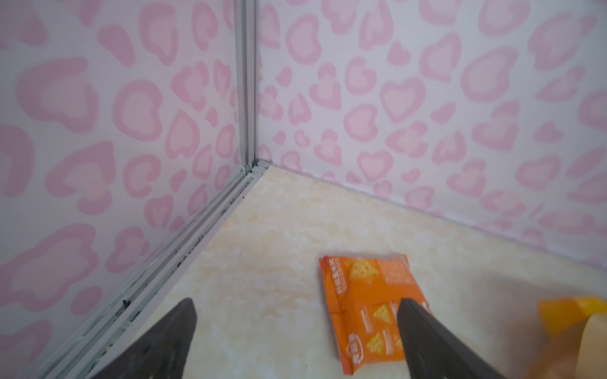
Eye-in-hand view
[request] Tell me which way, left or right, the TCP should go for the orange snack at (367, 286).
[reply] right
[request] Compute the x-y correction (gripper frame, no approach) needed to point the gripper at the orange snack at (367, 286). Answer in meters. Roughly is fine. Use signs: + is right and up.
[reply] [0.09, -0.14]
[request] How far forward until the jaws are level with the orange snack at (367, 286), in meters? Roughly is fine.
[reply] 0.13
